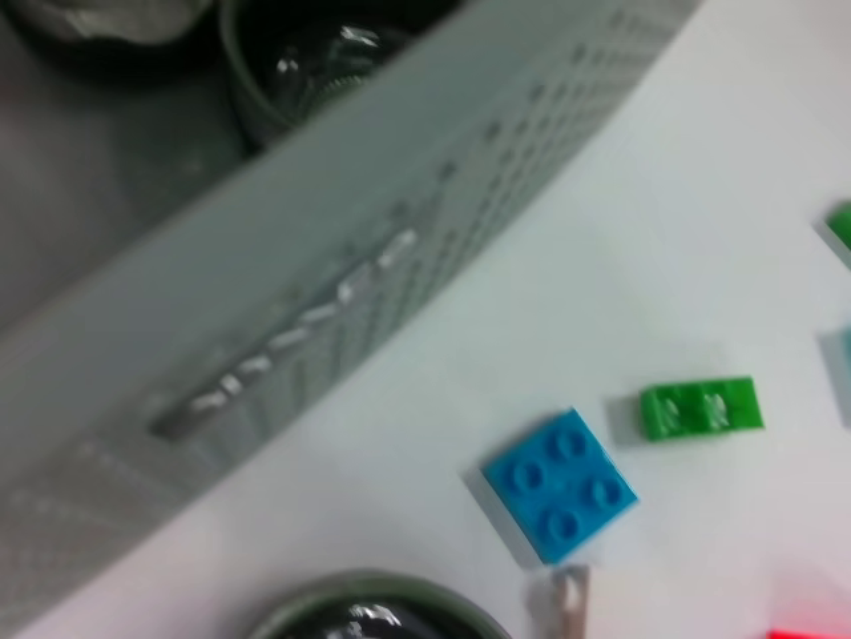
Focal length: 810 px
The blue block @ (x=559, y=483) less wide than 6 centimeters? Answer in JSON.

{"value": true}

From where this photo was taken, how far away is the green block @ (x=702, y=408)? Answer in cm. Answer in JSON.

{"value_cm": 24}

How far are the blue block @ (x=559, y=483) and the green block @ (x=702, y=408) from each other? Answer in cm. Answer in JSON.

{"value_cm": 5}

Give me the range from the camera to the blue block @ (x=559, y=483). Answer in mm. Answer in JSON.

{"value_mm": 230}

